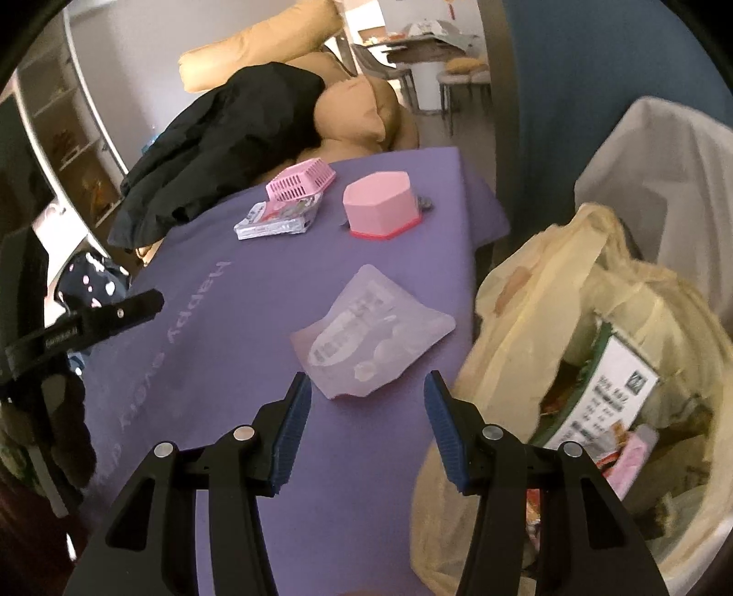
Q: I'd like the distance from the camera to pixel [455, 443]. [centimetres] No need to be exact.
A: 8
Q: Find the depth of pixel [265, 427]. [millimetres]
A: 80
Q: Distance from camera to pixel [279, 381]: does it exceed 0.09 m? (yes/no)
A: yes
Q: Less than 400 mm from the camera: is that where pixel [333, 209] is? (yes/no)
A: yes
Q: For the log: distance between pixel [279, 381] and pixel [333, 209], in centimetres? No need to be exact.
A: 19
